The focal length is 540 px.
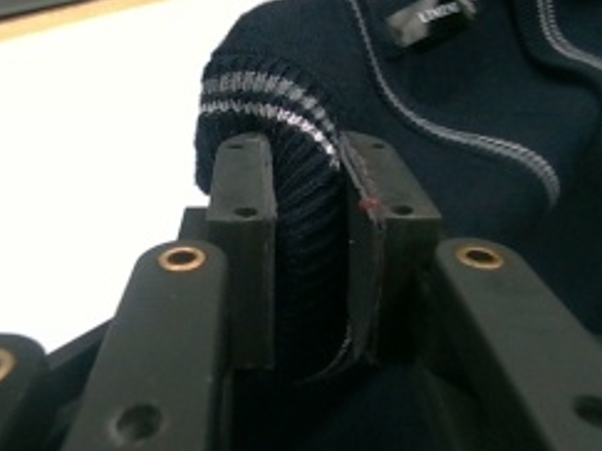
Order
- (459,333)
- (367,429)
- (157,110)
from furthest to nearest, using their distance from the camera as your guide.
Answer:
(157,110) → (367,429) → (459,333)

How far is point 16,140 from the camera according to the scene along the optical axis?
0.351 m

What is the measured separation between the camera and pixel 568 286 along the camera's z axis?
0.298 m

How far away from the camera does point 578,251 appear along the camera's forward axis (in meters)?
0.321

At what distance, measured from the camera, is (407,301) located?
0.299 ft

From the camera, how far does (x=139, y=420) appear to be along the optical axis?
0.174 ft

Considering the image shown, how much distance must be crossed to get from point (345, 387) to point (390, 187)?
160 mm

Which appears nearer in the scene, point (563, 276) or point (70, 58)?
point (563, 276)

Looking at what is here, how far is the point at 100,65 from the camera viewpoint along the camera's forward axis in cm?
44.4

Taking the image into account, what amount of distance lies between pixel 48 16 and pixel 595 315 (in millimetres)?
576

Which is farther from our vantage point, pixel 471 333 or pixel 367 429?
pixel 367 429

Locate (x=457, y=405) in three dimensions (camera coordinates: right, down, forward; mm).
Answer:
(22, 25, 77)

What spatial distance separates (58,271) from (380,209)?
0.741ft

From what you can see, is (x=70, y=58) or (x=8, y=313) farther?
(x=70, y=58)

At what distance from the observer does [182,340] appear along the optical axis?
62mm

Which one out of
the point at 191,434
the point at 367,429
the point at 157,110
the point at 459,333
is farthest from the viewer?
the point at 157,110

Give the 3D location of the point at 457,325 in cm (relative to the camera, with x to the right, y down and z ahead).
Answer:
(2.1, 1.3, 7.3)

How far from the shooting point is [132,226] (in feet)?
0.975

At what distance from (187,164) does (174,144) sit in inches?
0.98

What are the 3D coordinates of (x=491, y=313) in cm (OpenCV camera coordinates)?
(2.4, 1.1, 6.9)

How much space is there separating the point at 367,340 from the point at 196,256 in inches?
1.36

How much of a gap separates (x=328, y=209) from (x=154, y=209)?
0.221 metres

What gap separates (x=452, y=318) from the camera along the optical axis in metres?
0.074
